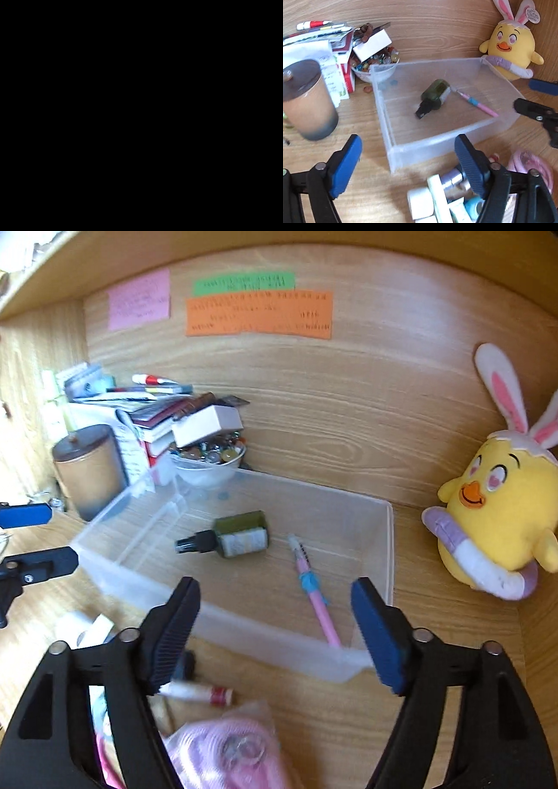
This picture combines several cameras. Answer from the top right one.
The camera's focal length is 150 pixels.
(1) Is the pink pen at pixel <477, 104> nearer the camera than the brown lidded mug at pixel <303, 96>, or is it the reverse?
[A] the brown lidded mug
[B] the pink pen
Solution: A
(2) Please tell me whether the green dropper bottle at pixel <434, 96> or the yellow chick plush at pixel <510, 53> is farther from the camera.
[A] the green dropper bottle
[B] the yellow chick plush
Solution: B
(3) Out of the spot at <523, 133> and the spot at <364, 148>, which one is the farther away?
[A] the spot at <364, 148>
[B] the spot at <523, 133>
Solution: B
(4) In this picture, how far from the camera is the spot at <346, 92>?
[A] 26.9 cm
[B] 114.7 cm
[C] 55.5 cm
[D] 236.8 cm
Solution: A
(5) The spot at <500, 22> and the spot at <477, 165>: which of them is farther from the lens?
[A] the spot at <500, 22>
[B] the spot at <477, 165>
Solution: A
(6) Give me the depth of the spot at <490, 104>.
[A] 31.5 cm
[B] 7.9 cm
[C] 15.8 cm
Solution: A
(7) What's the depth of the spot at <476, 59> in this frame?
[A] 124.5 cm
[B] 61.4 cm
[C] 252.6 cm
[D] 30.3 cm
Solution: D
